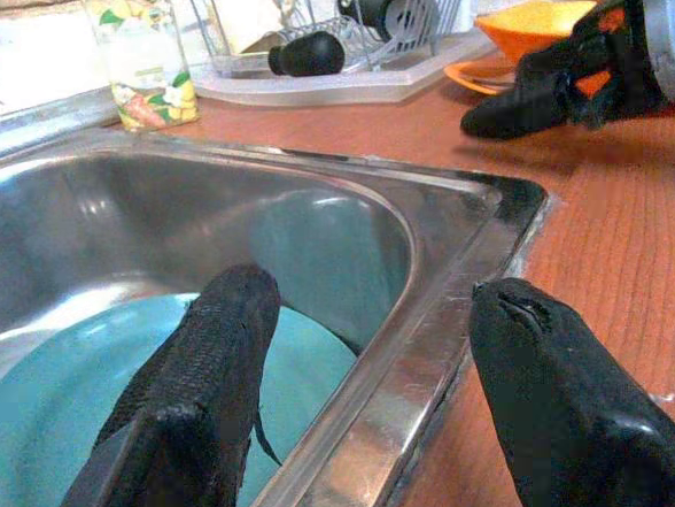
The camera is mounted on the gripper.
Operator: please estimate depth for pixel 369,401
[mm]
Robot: About 141 millimeters.
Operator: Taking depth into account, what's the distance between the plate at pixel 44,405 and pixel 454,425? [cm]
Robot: About 26.2 centimeters.
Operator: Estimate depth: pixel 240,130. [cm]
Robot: About 42.6 centimeters.
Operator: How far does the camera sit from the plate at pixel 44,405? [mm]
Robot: About 282 millimeters.
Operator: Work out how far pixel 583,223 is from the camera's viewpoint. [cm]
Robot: About 22.4 centimeters.
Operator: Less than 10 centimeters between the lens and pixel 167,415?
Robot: Yep.
